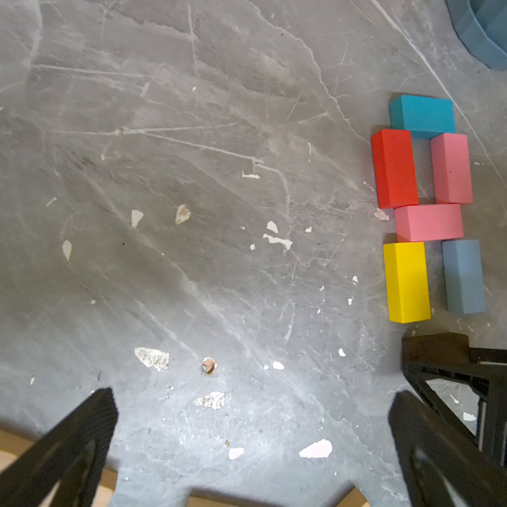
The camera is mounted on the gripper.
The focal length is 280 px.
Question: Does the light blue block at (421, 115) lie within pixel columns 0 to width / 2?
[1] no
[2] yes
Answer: 1

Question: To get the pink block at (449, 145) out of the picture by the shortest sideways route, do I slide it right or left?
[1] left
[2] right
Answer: 2

